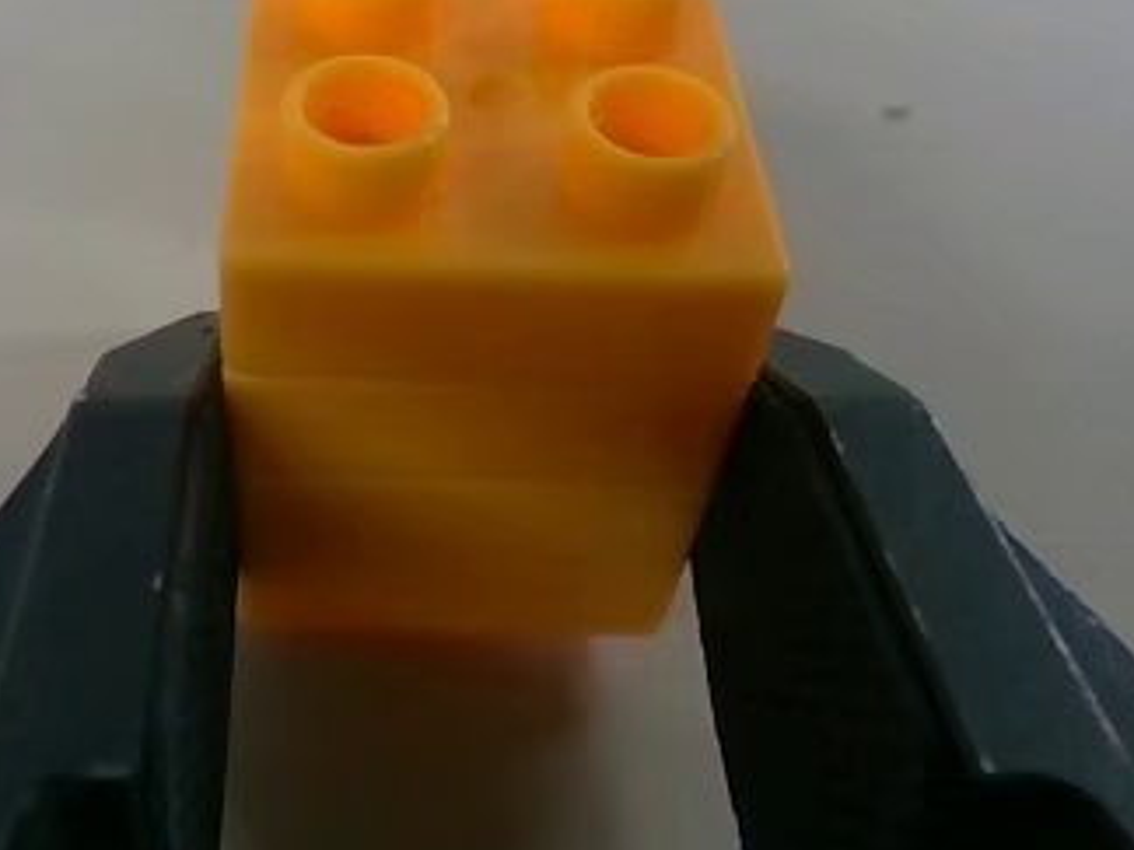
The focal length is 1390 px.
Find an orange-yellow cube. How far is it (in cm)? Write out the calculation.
Pixel: (509, 271)
Edge pixels: (222, 271), (785, 271)
Size in pixels = 785 - 222 = 563 px
True size: about 3.1 cm
Distance = focal length * true size / size in pixels = 1390 * 3.1 / 563 = 7.7 cm
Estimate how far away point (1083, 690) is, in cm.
6.1
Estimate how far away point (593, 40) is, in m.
0.089
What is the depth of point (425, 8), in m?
0.090
